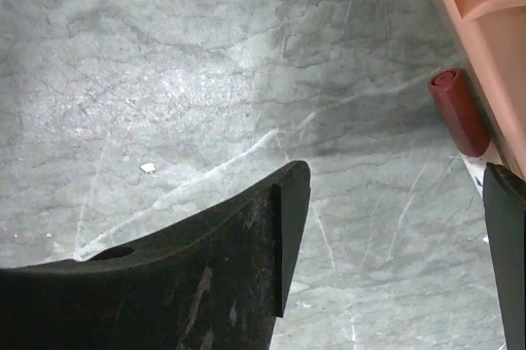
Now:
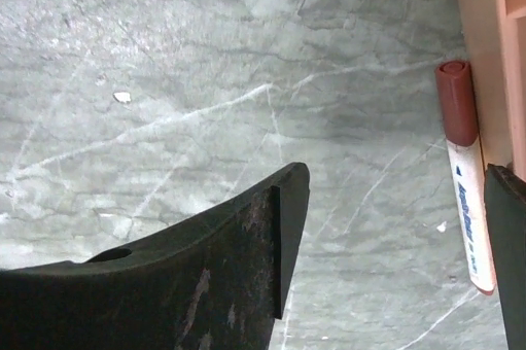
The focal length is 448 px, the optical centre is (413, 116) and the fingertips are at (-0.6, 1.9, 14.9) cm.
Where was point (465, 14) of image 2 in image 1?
[444, 21]
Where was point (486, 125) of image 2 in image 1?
[495, 129]
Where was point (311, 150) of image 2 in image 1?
[332, 184]
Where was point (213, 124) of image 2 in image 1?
[234, 177]
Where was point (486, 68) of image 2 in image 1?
[472, 73]
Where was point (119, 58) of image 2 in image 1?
[136, 133]
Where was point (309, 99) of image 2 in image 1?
[317, 136]
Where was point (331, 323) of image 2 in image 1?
[400, 349]
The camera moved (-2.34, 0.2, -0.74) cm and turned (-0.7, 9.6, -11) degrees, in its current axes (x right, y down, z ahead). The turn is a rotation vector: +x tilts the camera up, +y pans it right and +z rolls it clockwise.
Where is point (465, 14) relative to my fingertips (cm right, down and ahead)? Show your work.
Match in image 1: (444, 21)
Lens distortion: small
Corrected for the turn = (444, 21) rotated by (0.7, -9.6, 11) degrees = (387, 16)
Parallax in x = 387 - 465 = -78 px
Pixels from centre = 387 - 413 = -26 px
Depth = (focal length · move right - pixels from centre · move ahead) / parallax = (448 · (-2.34) - (-26) · (-0.74)) / (-78) = (-1048.32 - 19.24) / (-78) = -1067.56 / (-78) = 13.7 cm
Right of the camera = (x - centre x) · depth / focal length = (465 - 413) · 13.7 / 448 = 1.6 cm
Down from the camera = (y - centre y) · depth / focal length = (14 - 116) · 13.7 / 448 = -3.1 cm
Offset = (right, down, depth) - fingertips = (1.6, -3.1, 13.7) - (-0.6, 1.9, 14.9) = (2.2, -5.0, -1.2) cm
Would the fingertips close on that exact spot? no
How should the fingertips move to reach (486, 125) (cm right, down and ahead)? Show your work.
Match in image 1: (495, 129)
Lens distortion: small
Corrected for the turn = (495, 129) rotated by (0.7, -9.6, 11) degrees = (416, 131)
Parallax in x = 416 - 486 = -70 px
Pixels from centre = 416 - 413 = 3 px
Depth = (focal length · move right - pixels from centre · move ahead) / parallax = (448 · (-2.34) - 3 · (-0.74)) / (-70) = (-1048.32 - (-2.22)) / (-70) = -1046.1 / (-70) = 14.9 cm
Right of the camera = (x - centre x) · depth / focal length = (486 - 413) · 14.9 / 448 = 2.4 cm
Down from the camera = (y - centre y) · depth / focal length = (125 - 116) · 14.9 / 448 = 0.3 cm
Offset = (right, down, depth) - fingertips = (2.4, 0.3, 14.9) - (-0.6, 1.9, 14.9) = (3.0, -1.6, 0.0) cm
Would the fingertips close on that exact spot? maybe
